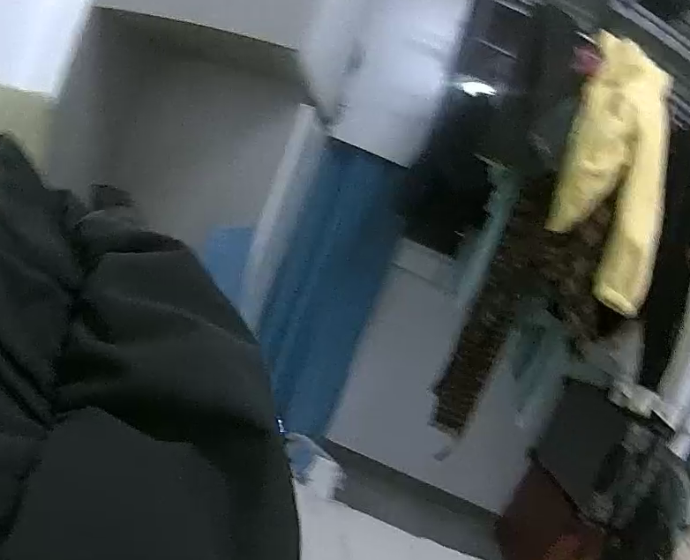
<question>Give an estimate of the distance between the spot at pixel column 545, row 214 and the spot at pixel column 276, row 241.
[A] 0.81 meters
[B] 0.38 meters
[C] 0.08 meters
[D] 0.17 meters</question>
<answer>A</answer>
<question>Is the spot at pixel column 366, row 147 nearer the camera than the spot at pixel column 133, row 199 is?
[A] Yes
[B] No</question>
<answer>B</answer>
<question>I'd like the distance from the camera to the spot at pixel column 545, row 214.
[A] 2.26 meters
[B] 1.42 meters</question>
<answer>B</answer>
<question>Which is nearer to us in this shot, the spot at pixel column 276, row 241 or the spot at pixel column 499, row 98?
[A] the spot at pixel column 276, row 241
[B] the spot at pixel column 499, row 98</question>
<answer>B</answer>
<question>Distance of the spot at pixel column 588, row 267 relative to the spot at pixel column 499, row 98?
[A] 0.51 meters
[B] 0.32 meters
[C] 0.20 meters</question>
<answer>A</answer>
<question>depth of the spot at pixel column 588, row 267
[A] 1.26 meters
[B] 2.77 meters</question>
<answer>A</answer>
